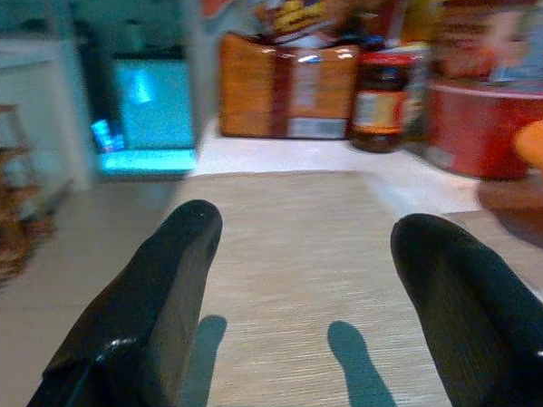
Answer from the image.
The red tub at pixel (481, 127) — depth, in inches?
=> 12.9
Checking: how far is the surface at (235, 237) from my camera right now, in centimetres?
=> 24.4
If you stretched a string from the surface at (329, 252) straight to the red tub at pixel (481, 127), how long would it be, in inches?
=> 8.3
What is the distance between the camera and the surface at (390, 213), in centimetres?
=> 27.9
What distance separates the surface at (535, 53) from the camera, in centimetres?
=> 39.7
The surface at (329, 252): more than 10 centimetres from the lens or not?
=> Yes
